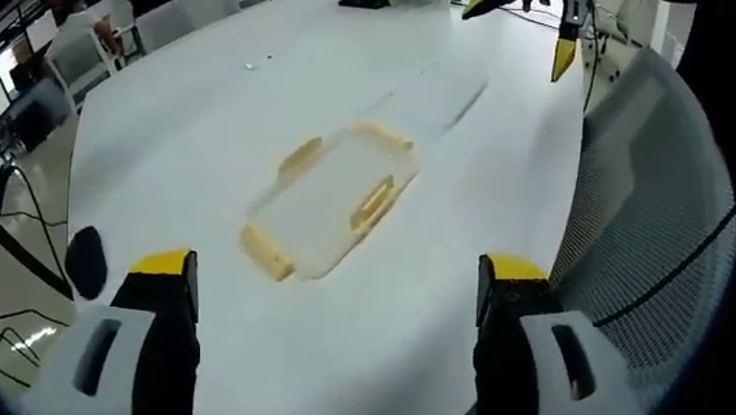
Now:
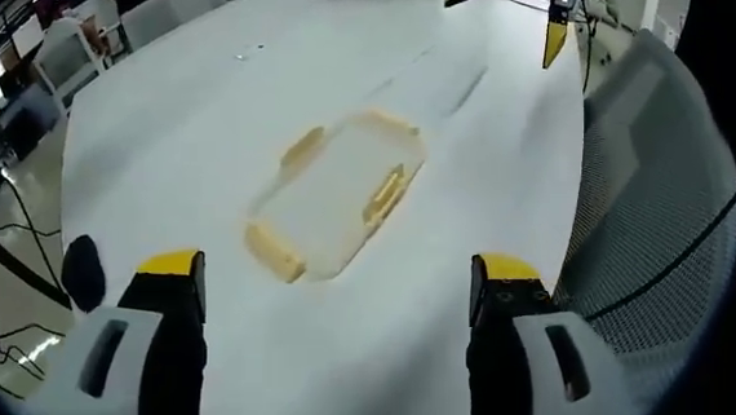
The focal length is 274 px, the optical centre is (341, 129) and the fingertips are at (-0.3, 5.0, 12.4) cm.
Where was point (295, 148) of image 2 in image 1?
[292, 156]
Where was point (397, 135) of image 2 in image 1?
[391, 148]
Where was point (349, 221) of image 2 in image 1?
[338, 227]
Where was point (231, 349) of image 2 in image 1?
[222, 343]
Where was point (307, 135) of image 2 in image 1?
[306, 144]
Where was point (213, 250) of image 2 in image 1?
[206, 250]
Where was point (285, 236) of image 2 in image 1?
[277, 238]
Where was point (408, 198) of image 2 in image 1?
[398, 208]
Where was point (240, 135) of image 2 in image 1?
[244, 141]
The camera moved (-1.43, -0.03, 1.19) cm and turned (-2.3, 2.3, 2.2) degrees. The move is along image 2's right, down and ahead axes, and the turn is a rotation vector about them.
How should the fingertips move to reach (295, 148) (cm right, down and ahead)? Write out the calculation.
Match in image 1: (292, 156)
Lens distortion: small
Corrected for the turn = (292, 156) rotated by (2.3, -2.3, -2.2) degrees = (282, 147)
Shift in x = 282 - 295 = -13 px
Pixels from centre = 282 - 341 = -59 px
Depth = (focal length · move right - pixels from centre · move ahead) / shift = (274 · (-1.43) - (-59) · 1.19) / (-13) = (-391.82 - (-70.21)) / (-13) = -321.61 / (-13) = 24.7 cm
Right of the camera = (x - centre x) · depth / focal length = (295 - 341) · 24.7 / 274 = -4.1 cm
Down from the camera = (y - centre y) · depth / focal length = (148 - 129) · 24.7 / 274 = 1.7 cm
Offset = (right, down, depth) - fingertips = (-4.1, 1.7, 24.7) - (-0.3, 5.0, 12.4) = (-3.8, -3.3, 12.3) cm
Would the fingertips close on that exact spot? no
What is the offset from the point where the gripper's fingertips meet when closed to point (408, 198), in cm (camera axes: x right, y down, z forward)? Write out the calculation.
Match in image 1: (398, 208)
Lens distortion: small
Corrected for the turn = (398, 208) rotated by (2.3, -2.3, -2.2) degrees = (389, 194)
Shift in x = 389 - 408 = -19 px
Pixels from centre = 389 - 341 = 48 px
Depth = (focal length · move right - pixels from centre · move ahead) / shift = (274 · (-1.43) - 48 · 1.19) / (-19) = (-391.82 - 57.12) / (-19) = -448.94 / (-19) = 23.6 cm
Right of the camera ≈ 6.0 cm
Down from the camera ≈ 6.2 cm
Offset = (right, down, depth) - fingertips = (6.0, 6.2, 23.6) - (-0.3, 5.0, 12.4) = (6.3, 1.2, 11.2) cm
Would the fingertips close on that exact spot? no
